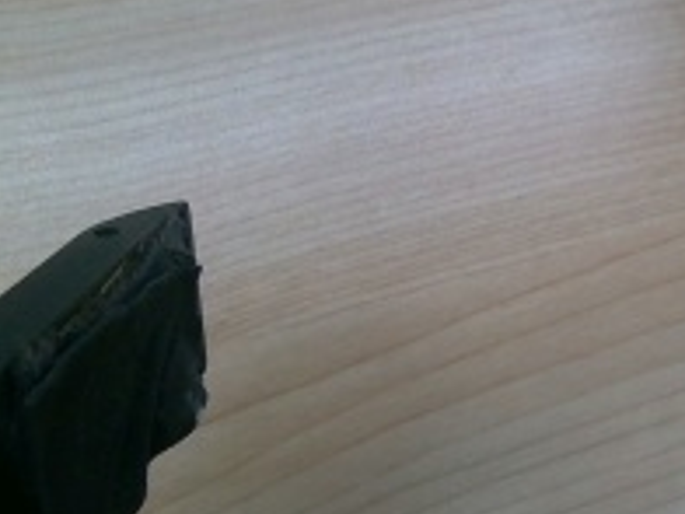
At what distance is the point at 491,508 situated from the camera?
157mm

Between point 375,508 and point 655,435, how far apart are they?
6.2cm

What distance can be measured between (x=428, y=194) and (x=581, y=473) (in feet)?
0.223

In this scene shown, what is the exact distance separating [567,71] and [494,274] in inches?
1.88

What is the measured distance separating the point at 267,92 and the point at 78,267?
85 mm

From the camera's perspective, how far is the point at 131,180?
15.8 centimetres

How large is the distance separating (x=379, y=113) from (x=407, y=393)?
0.059m

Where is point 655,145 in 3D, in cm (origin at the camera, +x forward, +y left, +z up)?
(16.0, -7.0, 2.5)

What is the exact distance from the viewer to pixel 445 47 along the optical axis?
0.160 m

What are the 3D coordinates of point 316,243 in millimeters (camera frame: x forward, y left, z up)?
(158, 5, 3)

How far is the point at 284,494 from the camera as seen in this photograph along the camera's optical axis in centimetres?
15.7

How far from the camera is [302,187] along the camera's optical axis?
0.520 feet

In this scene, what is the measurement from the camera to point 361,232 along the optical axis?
0.520ft

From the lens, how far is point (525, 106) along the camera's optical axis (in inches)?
6.28

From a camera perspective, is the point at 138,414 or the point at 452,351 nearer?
the point at 138,414

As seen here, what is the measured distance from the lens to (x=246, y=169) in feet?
0.520

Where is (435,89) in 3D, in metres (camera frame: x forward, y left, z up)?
(0.159, -0.020, 0.036)

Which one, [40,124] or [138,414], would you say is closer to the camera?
[138,414]

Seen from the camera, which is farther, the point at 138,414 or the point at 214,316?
the point at 214,316

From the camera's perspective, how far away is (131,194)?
0.519 ft

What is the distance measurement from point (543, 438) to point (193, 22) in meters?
0.113
